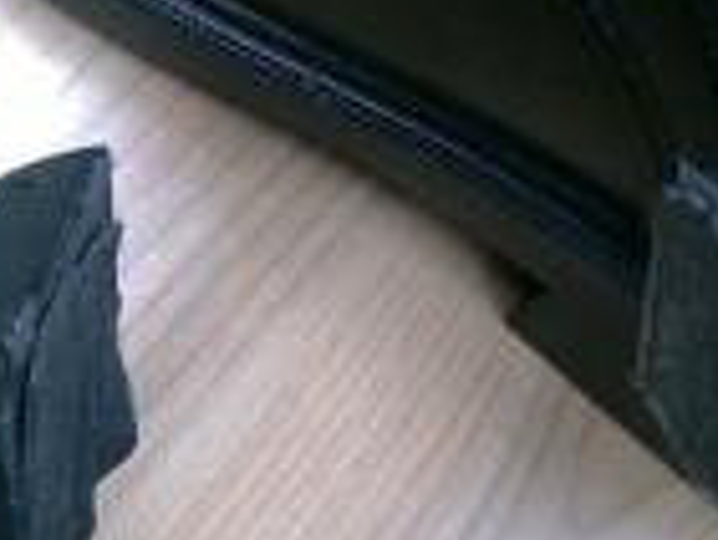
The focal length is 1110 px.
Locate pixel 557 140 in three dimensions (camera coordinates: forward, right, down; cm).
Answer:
(12.7, 2.2, -1.5)

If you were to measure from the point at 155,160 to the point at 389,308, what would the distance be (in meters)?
0.038

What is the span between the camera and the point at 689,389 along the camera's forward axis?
0.098 meters

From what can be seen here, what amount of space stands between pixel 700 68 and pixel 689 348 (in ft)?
0.079

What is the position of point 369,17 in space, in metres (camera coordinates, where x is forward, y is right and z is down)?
(0.132, 0.001, -0.030)

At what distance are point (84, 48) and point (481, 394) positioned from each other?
0.073m

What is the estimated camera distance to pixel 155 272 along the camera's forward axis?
0.472 ft

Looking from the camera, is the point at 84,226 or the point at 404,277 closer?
the point at 84,226

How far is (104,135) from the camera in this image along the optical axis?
14.6 cm

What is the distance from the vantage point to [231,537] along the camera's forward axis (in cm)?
13.8

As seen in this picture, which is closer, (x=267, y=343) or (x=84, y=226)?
(x=84, y=226)

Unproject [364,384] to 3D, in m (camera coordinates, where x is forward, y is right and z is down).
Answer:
(0.150, 0.000, 0.015)

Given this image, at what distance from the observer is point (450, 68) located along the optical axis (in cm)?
13.1

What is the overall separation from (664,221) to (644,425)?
0.066 m

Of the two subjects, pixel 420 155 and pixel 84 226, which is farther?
pixel 420 155

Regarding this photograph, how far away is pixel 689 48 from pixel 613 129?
0.013 meters

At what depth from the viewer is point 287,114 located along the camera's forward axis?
147 millimetres

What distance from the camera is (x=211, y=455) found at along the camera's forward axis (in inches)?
5.52

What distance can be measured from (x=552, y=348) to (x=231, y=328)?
0.046 m

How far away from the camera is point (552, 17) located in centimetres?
11.7

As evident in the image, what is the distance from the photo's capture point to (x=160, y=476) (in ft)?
0.450
